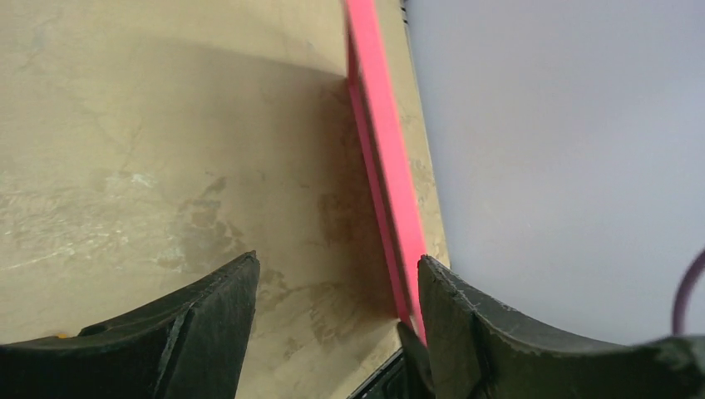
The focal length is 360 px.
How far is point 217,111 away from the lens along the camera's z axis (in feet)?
1.33

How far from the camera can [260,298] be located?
16.61 inches

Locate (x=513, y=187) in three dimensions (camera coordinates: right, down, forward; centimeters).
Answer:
(34.3, -3.4, 78.7)

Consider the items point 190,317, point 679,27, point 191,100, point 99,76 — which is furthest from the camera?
point 679,27

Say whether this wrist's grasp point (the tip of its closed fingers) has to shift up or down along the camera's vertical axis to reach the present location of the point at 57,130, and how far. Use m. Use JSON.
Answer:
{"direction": "up", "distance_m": 0.083}

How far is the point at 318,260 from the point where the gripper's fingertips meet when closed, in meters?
0.36

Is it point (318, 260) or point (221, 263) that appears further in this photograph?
point (318, 260)

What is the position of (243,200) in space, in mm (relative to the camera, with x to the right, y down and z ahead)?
(-135, -2, 418)

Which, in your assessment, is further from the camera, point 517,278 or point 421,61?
point 421,61

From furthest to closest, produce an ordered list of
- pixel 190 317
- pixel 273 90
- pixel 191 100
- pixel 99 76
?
1. pixel 273 90
2. pixel 191 100
3. pixel 99 76
4. pixel 190 317

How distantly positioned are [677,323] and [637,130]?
361 millimetres

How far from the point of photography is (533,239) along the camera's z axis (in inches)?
30.60

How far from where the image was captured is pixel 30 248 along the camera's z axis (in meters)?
0.27

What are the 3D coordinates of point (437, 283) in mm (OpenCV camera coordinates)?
(25, 25, 112)

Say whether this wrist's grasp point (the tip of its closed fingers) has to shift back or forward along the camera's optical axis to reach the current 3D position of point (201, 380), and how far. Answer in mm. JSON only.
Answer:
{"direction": "back", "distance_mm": 58}

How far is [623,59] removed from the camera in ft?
2.09

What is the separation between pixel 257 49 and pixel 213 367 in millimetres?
450

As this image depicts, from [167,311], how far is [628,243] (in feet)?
2.67

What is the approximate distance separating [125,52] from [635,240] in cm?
84.3

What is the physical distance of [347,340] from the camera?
1.735ft

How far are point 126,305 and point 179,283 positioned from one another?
1.94 inches

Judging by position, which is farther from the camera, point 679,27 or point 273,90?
point 679,27

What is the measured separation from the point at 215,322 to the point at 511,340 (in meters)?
0.08

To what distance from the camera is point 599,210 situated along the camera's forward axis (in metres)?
0.69

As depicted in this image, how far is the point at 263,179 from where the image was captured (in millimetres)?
445

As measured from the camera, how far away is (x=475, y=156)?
32.60 inches

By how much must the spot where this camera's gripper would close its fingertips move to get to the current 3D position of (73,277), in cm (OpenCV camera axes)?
(-22.3, 3.6, 13.8)
